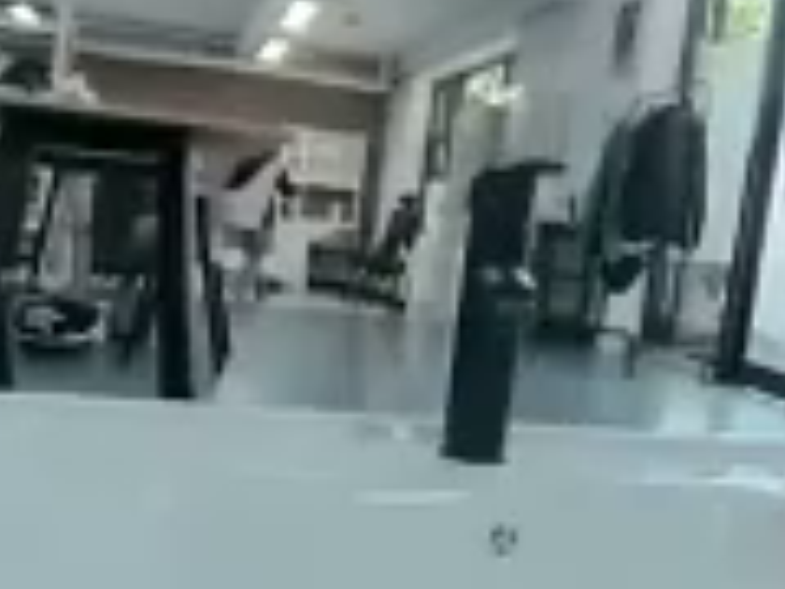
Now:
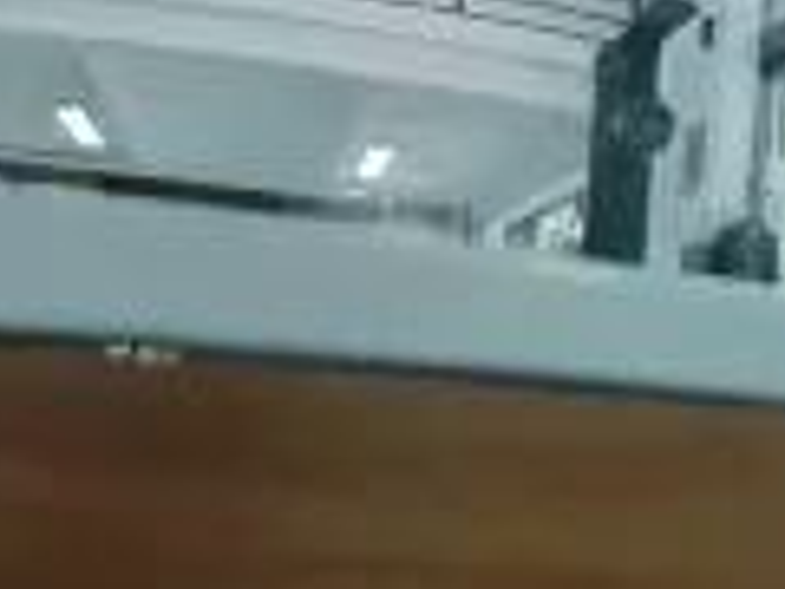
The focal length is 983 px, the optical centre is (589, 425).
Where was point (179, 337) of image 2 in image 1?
out of view
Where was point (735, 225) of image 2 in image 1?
[664, 110]
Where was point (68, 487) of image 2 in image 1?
out of view
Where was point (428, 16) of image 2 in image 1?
out of view
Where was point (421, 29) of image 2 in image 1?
out of view
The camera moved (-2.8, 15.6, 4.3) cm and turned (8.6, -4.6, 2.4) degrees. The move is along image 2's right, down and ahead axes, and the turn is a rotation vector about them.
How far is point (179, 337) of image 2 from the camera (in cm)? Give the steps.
Same point in image 1: out of view, so can't triangulate
Depth ≈ 17.2 cm
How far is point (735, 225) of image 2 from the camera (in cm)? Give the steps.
Same point in image 1: (664, 110)
Lens distortion: too large to triangulate
Depth ≈ 488.7 cm
